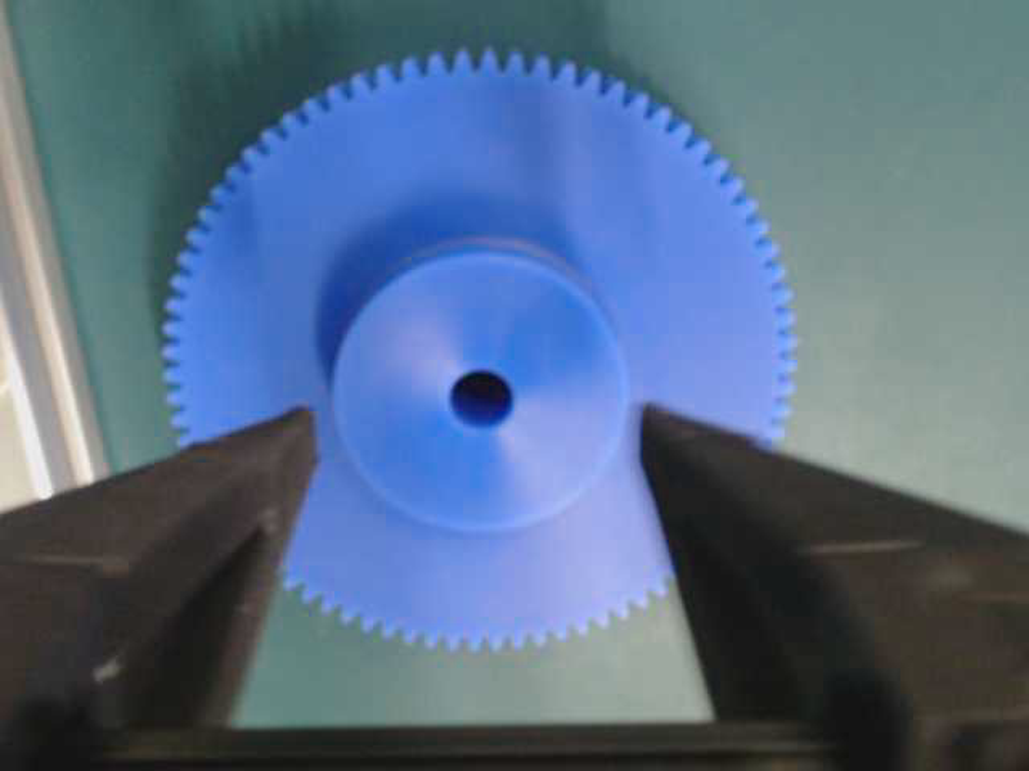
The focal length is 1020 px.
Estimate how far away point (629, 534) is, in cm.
21.8
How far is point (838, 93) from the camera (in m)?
0.203
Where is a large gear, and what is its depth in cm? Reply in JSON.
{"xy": [484, 484], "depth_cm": 20.4}
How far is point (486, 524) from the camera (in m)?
0.207
